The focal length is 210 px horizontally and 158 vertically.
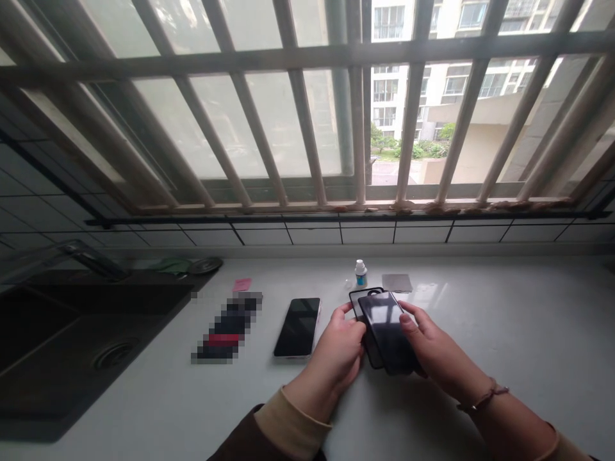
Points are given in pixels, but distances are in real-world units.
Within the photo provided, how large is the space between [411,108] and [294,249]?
537mm

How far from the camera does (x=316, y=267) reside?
60.7 cm

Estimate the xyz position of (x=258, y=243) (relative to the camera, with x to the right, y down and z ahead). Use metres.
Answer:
(-0.139, 0.051, 0.671)

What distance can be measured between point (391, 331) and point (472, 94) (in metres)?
0.560

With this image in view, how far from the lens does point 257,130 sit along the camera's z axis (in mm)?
447

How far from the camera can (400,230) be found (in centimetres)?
53.4

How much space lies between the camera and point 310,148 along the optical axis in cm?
44.3

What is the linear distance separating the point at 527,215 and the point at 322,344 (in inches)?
23.93

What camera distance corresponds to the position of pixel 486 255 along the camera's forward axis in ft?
1.651

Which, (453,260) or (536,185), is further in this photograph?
(453,260)

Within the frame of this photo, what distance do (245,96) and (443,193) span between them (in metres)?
0.485

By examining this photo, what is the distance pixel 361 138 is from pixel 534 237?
594mm

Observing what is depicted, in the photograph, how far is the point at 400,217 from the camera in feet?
1.626

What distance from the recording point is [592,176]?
1.054 feet

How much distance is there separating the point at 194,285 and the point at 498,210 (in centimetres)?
83.3

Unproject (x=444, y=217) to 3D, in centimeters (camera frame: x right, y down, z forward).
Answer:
(35.2, -4.7, 46.8)

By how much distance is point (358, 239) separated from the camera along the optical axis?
58.2cm

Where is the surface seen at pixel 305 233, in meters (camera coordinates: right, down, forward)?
(-0.003, 0.011, 0.613)

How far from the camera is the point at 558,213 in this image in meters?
0.387
